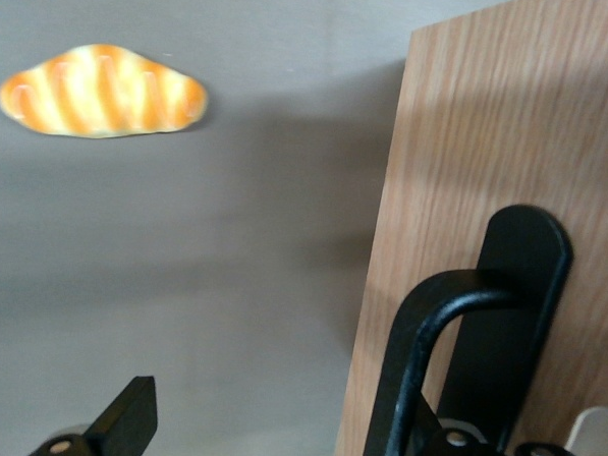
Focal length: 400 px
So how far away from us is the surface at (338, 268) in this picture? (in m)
0.397
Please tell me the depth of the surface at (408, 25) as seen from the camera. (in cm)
33.9
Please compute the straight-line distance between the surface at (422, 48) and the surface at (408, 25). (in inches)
6.7
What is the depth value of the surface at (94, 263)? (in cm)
33.5
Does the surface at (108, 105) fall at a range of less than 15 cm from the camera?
No.
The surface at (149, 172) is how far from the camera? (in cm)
32.4
